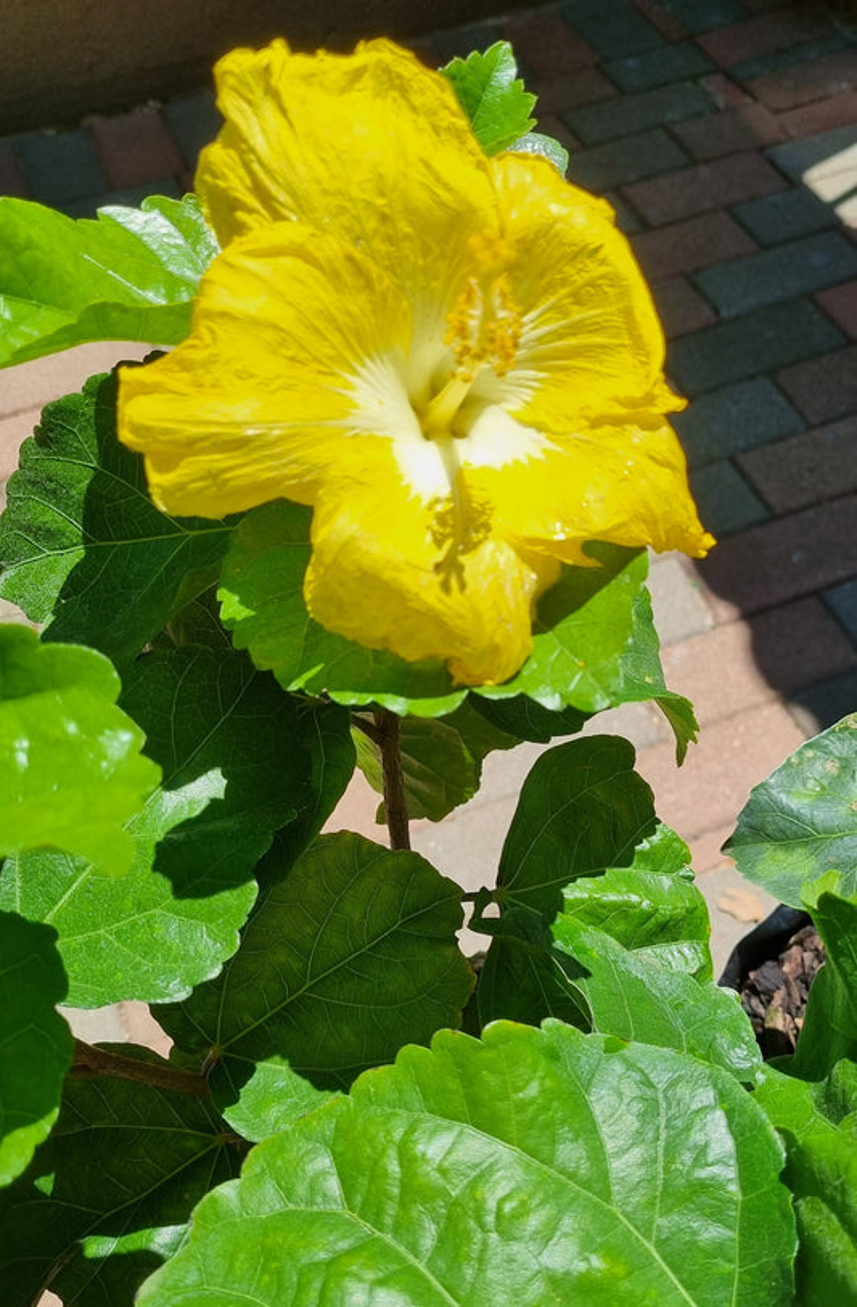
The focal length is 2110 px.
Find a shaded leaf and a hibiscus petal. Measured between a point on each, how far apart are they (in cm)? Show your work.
Shaded leaf: at (352, 674), depth: about 53.1 cm
Hibiscus petal: at (354, 163), depth: about 51.9 cm
Gap across the image: about 12.6 cm
Depth gap = 53.1 - 51.9 = 1.2 cm
Straight-line distance = sqrt(gap across the image^2 + depth gap^2) = sqrt(12.6^2 + 1.2^2) = 12.7 cm
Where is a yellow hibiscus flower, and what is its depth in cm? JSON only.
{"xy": [409, 359], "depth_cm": 55.5}
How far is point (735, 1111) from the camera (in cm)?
55.0
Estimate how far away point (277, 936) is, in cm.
67.4
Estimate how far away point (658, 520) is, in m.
0.531
